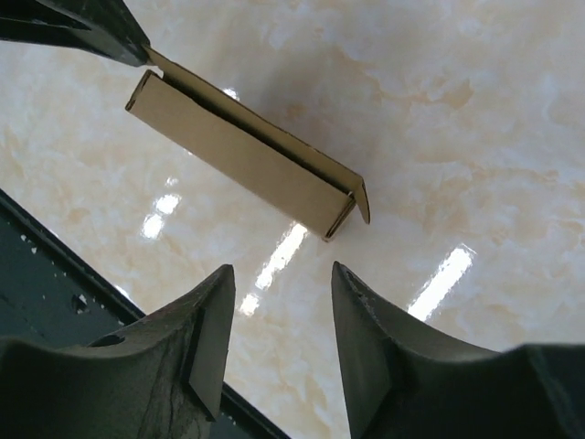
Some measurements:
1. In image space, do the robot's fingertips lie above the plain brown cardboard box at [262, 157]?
no
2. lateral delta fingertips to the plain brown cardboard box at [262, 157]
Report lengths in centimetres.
left: 1.1
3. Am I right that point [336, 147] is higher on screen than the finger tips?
yes
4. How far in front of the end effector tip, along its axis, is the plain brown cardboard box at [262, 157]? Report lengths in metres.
0.060
